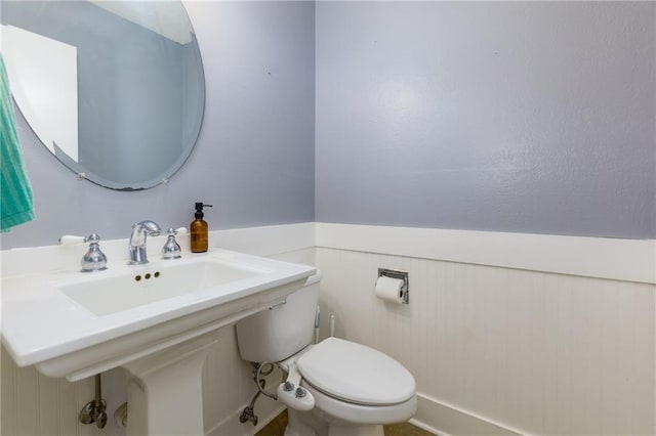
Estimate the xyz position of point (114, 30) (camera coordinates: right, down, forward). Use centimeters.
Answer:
(-64, -56, 92)

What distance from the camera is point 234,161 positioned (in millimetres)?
1241

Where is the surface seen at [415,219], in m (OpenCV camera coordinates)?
(0.39, 0.01, 1.36)

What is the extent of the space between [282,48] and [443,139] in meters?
0.85

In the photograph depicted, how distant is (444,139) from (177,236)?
109 centimetres

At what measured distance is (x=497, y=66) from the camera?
3.84 ft

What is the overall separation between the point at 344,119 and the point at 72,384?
55.3 inches

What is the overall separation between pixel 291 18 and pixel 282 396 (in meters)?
1.63

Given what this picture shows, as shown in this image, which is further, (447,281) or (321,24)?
(321,24)

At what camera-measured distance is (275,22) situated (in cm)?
141

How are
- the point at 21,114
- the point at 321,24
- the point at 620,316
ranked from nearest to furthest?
1. the point at 21,114
2. the point at 620,316
3. the point at 321,24

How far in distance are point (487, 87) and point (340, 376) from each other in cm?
119

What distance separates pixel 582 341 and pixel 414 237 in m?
0.66

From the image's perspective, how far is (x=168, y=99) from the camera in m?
1.06

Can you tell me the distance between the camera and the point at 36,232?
0.77 m

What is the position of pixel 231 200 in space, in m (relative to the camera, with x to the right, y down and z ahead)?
(-0.39, -0.07, 1.23)

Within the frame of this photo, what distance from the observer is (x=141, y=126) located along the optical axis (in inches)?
39.1

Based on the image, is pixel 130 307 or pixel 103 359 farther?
pixel 130 307

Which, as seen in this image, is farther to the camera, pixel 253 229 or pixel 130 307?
pixel 253 229

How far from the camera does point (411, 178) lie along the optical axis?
1364mm

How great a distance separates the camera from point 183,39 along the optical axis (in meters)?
1.08

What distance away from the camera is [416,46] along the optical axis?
1.34 meters

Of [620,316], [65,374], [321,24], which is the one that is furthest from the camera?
[321,24]
